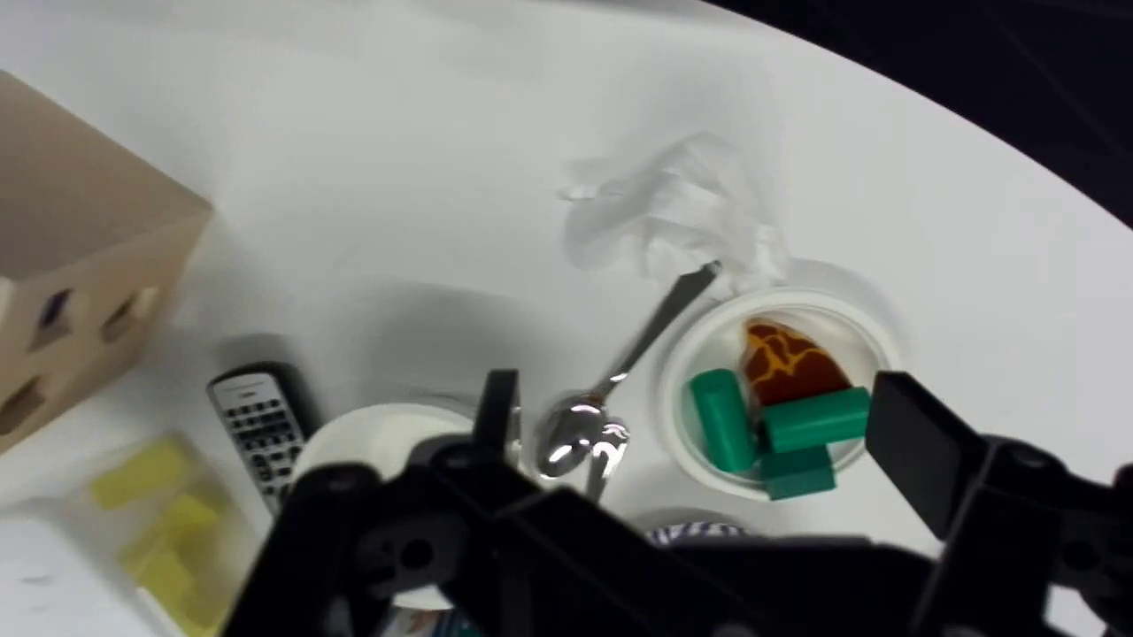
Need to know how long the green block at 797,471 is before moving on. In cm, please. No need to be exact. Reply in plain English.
Somewhere around 4 cm.
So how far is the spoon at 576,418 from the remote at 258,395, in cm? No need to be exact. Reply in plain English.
It comes to 21 cm.
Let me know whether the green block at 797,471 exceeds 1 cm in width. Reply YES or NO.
YES
